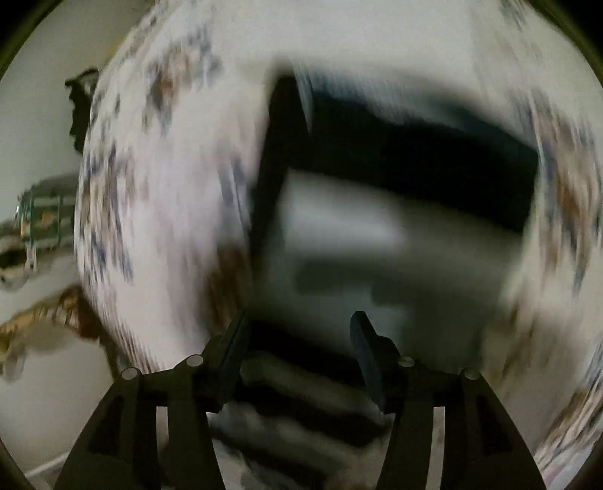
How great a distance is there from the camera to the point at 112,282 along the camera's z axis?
0.296m

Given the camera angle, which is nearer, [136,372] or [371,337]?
[136,372]

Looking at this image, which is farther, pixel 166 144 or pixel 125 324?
pixel 125 324

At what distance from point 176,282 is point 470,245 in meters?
0.281

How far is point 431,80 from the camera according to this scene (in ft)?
0.370

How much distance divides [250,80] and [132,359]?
48.4cm

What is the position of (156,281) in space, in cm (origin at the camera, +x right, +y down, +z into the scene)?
(-18.2, 3.3, 24.7)

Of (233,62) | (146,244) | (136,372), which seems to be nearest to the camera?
(136,372)

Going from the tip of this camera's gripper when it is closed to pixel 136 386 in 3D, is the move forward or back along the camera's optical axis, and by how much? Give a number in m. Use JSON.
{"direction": "back", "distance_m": 0.074}

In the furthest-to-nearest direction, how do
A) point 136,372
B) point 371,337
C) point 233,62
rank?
1. point 233,62
2. point 371,337
3. point 136,372

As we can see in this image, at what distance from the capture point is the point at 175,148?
0.207 m

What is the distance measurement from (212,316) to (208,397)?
169mm

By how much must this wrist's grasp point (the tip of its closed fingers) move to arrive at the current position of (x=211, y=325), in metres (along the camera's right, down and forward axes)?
(-0.096, 0.038, 0.092)

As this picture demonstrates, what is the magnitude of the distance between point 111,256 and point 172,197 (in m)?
0.196

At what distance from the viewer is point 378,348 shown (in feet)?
0.283

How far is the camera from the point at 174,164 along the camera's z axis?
0.690 ft

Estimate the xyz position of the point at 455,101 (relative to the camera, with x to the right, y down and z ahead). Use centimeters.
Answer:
(11.3, -11.3, 11.1)

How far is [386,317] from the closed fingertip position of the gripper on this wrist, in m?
0.065

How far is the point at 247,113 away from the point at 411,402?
0.225m

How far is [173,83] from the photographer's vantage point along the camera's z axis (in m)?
0.195

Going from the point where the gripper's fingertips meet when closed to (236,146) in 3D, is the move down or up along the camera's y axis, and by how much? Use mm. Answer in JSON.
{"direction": "up", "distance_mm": 133}

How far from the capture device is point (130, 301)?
0.282 meters

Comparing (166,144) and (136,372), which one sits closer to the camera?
(136,372)

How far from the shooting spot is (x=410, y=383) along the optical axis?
64mm

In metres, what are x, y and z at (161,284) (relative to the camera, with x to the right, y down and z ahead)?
(-0.172, 0.036, 0.243)

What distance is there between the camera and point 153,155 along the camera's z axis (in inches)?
8.64
